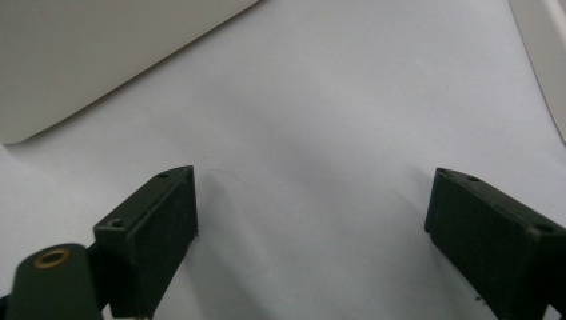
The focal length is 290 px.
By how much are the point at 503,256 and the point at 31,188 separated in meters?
0.155

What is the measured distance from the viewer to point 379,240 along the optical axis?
0.342 feet

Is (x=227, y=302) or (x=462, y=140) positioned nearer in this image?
(x=227, y=302)

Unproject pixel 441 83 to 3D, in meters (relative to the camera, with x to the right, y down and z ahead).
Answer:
(0.075, -0.036, 0.136)

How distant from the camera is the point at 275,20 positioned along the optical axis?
15.7 centimetres

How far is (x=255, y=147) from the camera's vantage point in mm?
122

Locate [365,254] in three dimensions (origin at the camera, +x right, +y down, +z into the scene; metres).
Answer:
(0.029, 0.033, 0.102)

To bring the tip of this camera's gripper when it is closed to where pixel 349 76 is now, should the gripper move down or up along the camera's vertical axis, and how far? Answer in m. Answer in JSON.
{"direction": "up", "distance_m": 0.046}

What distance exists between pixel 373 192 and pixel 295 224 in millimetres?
33

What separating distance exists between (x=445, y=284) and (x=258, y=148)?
0.084 meters

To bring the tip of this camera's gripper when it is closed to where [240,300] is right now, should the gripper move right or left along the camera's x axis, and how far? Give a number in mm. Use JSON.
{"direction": "left", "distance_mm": 23}

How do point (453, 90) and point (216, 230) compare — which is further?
point (453, 90)

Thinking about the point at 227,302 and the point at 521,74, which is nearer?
the point at 227,302

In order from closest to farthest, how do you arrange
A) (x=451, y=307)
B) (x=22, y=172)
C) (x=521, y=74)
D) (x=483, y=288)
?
(x=483, y=288), (x=451, y=307), (x=22, y=172), (x=521, y=74)

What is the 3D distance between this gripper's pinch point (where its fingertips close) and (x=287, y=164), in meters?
0.010

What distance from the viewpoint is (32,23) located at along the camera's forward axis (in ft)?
0.302

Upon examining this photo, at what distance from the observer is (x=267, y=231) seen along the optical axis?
0.106 meters

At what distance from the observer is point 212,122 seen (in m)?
0.128

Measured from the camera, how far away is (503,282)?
0.206 ft

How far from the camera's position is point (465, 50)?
0.145 m

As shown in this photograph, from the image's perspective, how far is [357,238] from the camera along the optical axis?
10.5cm

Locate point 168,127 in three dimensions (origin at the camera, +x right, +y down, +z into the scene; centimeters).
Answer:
(-5.0, -1.4, 12.7)

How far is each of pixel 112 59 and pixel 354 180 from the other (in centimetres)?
11.0

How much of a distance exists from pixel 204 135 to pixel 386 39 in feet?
0.342

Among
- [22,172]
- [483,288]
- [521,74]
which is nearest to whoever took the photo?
[483,288]

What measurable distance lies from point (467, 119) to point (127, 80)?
153 mm

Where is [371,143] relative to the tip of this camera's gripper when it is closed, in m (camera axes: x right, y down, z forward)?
(0.029, -0.013, 0.010)
